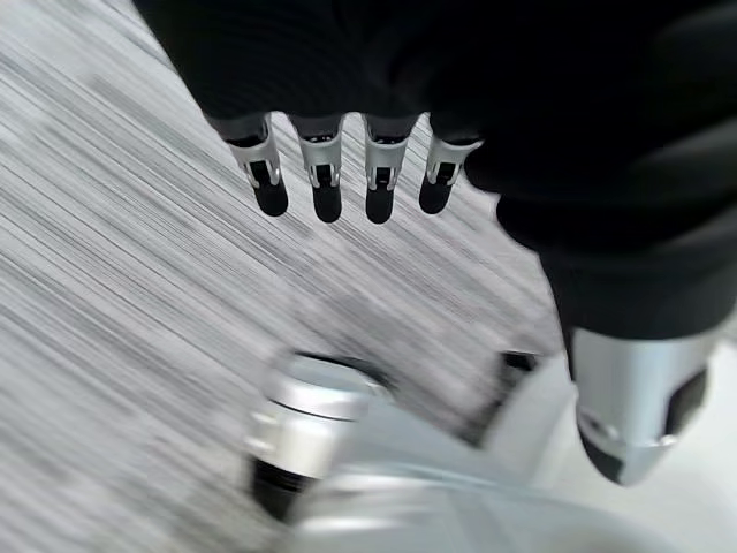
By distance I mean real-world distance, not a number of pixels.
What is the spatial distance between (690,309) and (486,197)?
696mm

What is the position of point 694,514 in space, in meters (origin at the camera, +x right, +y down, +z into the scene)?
(0.221, 0.151, 0.247)

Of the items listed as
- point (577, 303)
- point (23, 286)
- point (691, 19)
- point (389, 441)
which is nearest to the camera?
point (691, 19)

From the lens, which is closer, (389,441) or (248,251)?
(389,441)

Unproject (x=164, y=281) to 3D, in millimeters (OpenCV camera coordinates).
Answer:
(-339, -25, 578)

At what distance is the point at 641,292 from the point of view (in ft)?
0.203

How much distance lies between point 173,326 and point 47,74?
0.505 m

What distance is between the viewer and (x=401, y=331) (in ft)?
2.024

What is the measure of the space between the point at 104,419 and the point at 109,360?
0.087 meters

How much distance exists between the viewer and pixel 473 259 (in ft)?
2.201

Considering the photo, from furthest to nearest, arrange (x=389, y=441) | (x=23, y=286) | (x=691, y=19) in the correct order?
(x=23, y=286) → (x=389, y=441) → (x=691, y=19)

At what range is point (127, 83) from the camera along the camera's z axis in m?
0.639

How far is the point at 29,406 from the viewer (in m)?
0.518

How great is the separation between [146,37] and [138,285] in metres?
0.475

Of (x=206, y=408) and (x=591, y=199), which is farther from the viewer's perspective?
(x=206, y=408)

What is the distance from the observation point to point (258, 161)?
147 millimetres

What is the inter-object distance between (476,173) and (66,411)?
0.680 meters

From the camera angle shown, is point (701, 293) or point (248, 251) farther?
point (248, 251)

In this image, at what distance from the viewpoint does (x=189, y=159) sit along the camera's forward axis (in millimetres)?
628

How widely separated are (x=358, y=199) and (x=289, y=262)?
0.173 meters

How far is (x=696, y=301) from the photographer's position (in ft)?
0.197

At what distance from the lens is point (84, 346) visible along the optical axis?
0.543 m

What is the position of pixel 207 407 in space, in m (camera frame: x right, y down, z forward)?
(-0.256, 0.167, 0.549)
